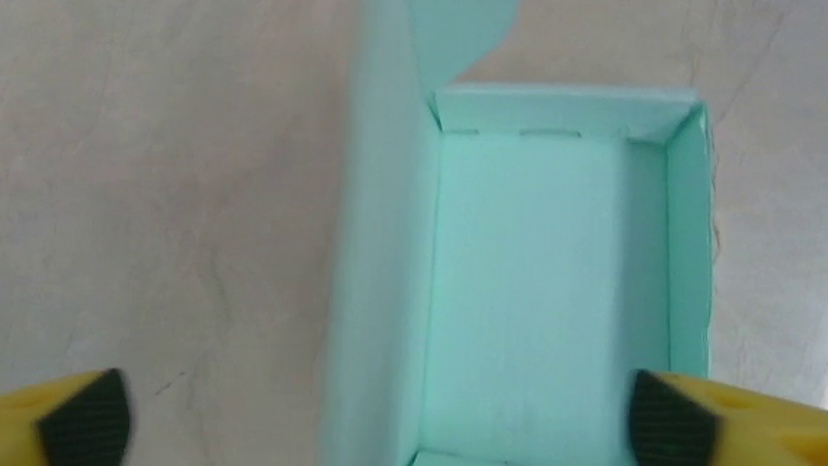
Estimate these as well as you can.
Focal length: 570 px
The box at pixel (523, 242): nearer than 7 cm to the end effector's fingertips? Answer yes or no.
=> No
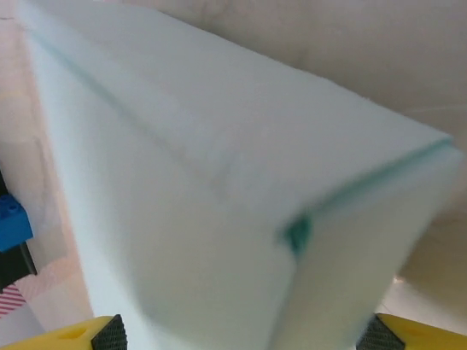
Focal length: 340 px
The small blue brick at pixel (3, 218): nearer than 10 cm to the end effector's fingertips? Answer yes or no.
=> No
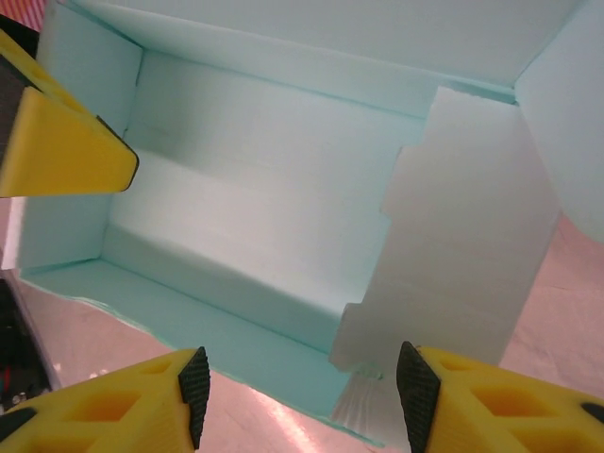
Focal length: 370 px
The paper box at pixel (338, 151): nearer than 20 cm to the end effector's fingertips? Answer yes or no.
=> Yes
